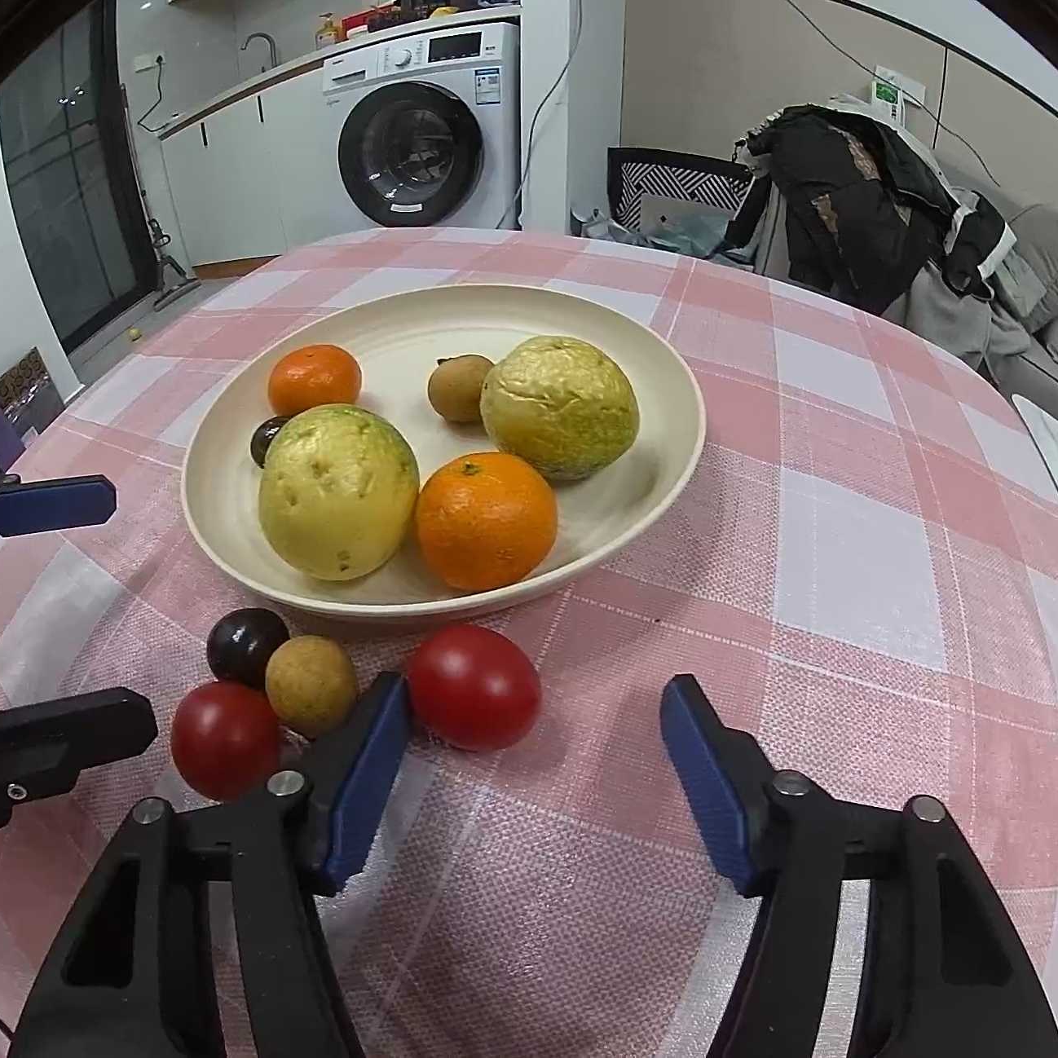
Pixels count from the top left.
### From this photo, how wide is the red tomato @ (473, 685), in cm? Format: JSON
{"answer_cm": 2.9}

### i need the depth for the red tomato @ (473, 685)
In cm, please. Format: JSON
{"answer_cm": 10.4}

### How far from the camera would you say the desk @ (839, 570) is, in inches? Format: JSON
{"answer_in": 6.0}

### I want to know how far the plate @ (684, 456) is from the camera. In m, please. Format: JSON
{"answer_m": 0.150}

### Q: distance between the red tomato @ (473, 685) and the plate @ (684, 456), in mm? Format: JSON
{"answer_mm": 96}

